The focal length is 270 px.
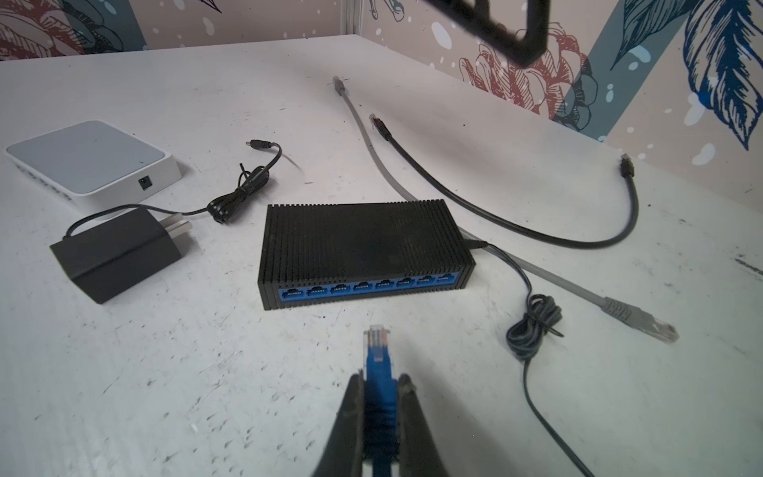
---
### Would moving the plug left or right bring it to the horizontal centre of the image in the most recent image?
Right.

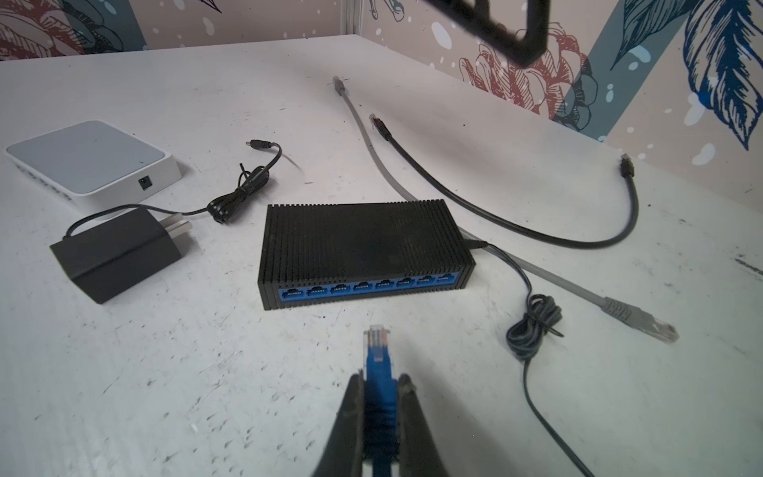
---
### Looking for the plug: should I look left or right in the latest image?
Left.

